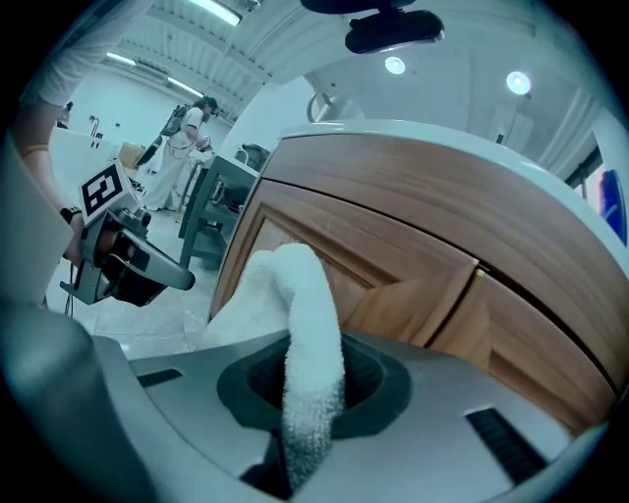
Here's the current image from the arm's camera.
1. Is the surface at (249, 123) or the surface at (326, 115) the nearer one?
surface at (326, 115)
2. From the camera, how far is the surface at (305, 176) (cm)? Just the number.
16.9
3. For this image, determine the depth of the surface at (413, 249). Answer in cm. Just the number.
9.2
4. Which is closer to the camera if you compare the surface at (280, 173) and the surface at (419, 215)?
surface at (419, 215)
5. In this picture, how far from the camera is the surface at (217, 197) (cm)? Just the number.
110.5
